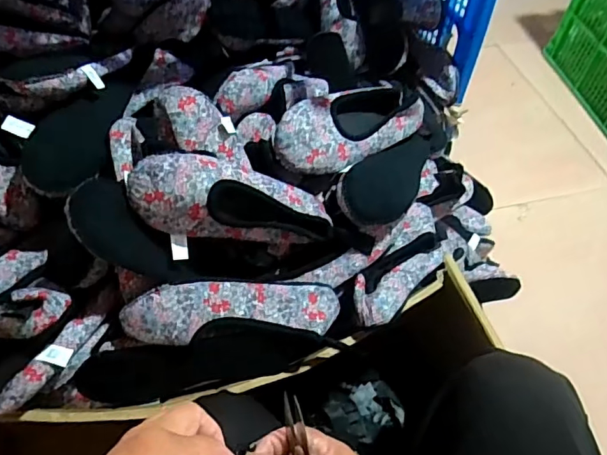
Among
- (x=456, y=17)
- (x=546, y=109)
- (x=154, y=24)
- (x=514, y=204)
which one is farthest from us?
(x=546, y=109)

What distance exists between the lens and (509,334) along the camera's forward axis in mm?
1250

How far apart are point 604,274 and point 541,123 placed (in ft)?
1.480

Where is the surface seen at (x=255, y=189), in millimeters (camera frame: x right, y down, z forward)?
(-58, -45, 603)

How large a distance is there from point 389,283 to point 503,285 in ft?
0.889

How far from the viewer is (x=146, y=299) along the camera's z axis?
1.896ft

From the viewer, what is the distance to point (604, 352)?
111.0 cm

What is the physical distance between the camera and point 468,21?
874mm

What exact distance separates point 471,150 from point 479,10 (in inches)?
21.70

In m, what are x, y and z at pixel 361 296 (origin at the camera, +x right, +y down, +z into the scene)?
(0.076, 0.091, 0.662)

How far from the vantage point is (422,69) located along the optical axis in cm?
94.8

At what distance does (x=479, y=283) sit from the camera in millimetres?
860

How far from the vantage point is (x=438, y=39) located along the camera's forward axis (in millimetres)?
954

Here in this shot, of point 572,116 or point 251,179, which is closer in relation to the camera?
point 251,179

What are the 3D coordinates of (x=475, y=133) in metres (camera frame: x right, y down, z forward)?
(0.476, -0.260, 1.402)

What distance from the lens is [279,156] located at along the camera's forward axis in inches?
26.34

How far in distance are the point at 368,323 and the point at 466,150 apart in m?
0.865

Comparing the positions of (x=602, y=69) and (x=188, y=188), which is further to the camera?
(x=602, y=69)

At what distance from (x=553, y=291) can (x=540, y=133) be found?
1.393 feet

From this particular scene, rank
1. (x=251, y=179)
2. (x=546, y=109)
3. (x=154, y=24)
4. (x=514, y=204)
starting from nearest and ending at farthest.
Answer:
(x=251, y=179) < (x=154, y=24) < (x=514, y=204) < (x=546, y=109)

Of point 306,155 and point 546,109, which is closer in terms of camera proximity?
point 306,155

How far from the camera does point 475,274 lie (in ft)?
2.816

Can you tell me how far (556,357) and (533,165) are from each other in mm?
463
